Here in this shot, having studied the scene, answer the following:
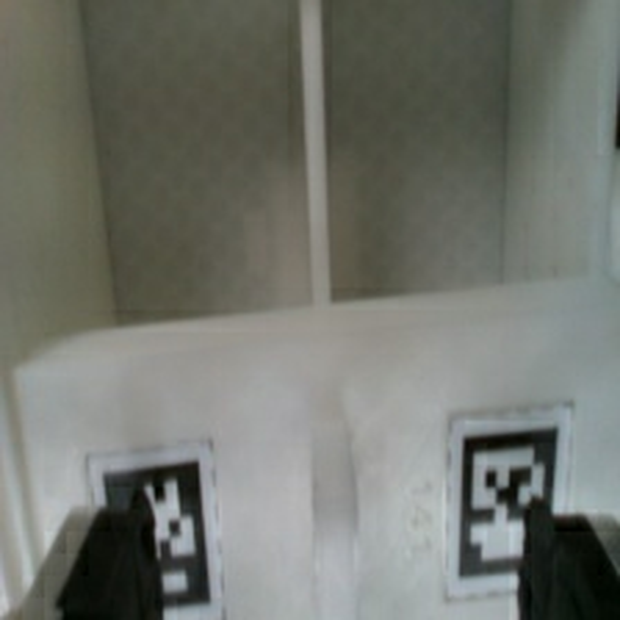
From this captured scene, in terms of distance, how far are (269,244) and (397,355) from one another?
0.060 m

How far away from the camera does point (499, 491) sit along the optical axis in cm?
9.3

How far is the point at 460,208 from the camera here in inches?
5.45

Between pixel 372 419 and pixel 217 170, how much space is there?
0.070 meters

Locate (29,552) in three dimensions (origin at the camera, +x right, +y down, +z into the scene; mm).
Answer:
(-60, 29, 92)

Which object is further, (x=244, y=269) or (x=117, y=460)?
(x=244, y=269)

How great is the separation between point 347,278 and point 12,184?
3.50 inches

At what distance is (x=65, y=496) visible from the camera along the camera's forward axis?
0.092 meters

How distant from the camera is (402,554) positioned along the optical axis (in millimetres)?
95

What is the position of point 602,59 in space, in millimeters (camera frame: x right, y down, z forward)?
(59, -29, 90)

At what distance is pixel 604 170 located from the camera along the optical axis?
0.308 feet

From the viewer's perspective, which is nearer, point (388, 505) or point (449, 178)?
point (388, 505)

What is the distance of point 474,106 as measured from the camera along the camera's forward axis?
13.4 cm

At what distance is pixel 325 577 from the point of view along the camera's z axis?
75 mm

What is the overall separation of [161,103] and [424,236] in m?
0.083

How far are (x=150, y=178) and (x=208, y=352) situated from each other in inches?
2.35

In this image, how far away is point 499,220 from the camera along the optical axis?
0.140m

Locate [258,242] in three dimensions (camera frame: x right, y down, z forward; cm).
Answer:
(-1.7, -1.1, 13.7)

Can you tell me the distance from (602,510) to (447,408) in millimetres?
38

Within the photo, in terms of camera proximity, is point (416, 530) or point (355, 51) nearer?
point (416, 530)

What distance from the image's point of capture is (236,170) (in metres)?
0.133
